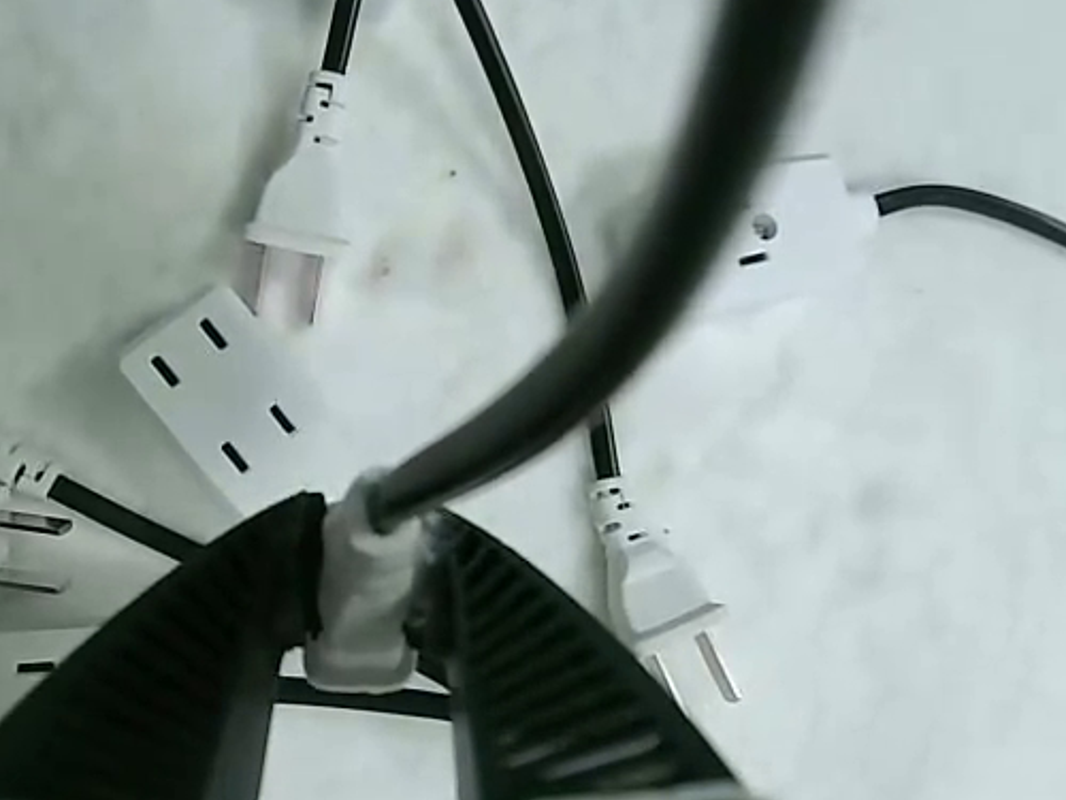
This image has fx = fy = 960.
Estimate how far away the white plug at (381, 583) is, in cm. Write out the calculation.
Actual size ≈ 1.3 cm
Endpoints: (321, 575), (418, 589)
Size in the image = √((418 - 321)² + (589 - 575)²) = 98 px
Distance from the camera = focal length × actual size / size in the image = 960 × 1.3 / 98 = 12.7 cm
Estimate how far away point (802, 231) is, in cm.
20.6
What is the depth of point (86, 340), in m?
0.207
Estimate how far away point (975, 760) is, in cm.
21.6
